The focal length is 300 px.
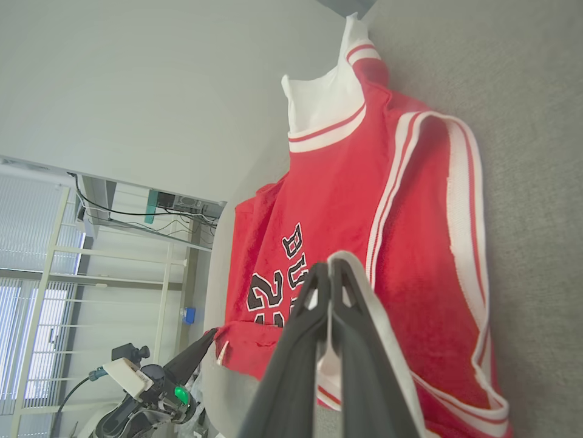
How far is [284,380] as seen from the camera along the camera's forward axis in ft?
0.203

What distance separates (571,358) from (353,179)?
6.38 inches

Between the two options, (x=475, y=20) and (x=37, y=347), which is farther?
(x=37, y=347)

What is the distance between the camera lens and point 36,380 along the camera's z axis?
208.9 centimetres

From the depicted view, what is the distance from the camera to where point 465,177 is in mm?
151

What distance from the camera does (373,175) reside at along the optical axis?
209 millimetres

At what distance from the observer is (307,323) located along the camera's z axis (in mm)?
76

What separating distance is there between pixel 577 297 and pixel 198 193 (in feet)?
4.087

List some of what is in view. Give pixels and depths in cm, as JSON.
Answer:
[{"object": "garment", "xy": [338, 201], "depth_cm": 23.8}]

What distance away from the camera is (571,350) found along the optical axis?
0.100 m

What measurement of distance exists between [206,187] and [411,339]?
1.143 m

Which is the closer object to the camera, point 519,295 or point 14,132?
point 519,295

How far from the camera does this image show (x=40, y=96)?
78.5 cm

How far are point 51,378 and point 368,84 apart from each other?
2.787m

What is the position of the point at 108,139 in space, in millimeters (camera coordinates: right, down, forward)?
(-539, -235, 945)

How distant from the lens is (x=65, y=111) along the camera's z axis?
833 mm

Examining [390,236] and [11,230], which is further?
[11,230]

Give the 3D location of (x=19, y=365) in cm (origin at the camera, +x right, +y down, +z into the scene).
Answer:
(-176.0, 94.9, 206.6)
